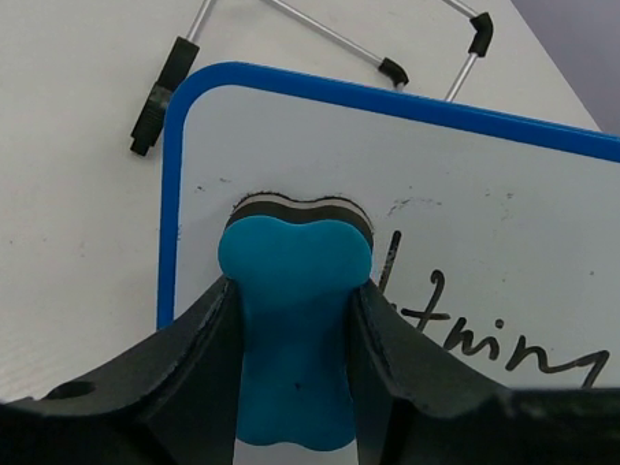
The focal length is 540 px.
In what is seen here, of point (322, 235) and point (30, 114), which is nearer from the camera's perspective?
point (322, 235)

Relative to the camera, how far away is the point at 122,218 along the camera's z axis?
27.5 cm

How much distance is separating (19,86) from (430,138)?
9.10 inches

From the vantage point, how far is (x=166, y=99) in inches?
10.89

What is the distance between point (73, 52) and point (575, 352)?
28.8cm

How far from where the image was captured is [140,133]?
275mm

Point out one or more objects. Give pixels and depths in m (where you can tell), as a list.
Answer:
- blue eraser (294, 363)
- whiteboard (539, 219): 0.154 m

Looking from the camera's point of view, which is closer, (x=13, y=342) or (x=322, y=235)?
(x=322, y=235)

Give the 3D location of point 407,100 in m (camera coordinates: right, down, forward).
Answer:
(0.026, -0.035, 0.141)

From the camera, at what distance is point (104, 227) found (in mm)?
269

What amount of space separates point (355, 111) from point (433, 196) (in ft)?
0.108

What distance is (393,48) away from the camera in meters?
0.428

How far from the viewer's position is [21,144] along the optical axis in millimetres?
266

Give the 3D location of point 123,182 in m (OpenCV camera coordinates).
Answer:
(-0.097, -0.026, 0.283)

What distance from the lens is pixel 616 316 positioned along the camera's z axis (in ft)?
0.543

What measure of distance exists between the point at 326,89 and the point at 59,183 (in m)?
0.181

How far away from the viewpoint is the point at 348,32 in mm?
411

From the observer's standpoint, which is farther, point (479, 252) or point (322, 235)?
point (479, 252)
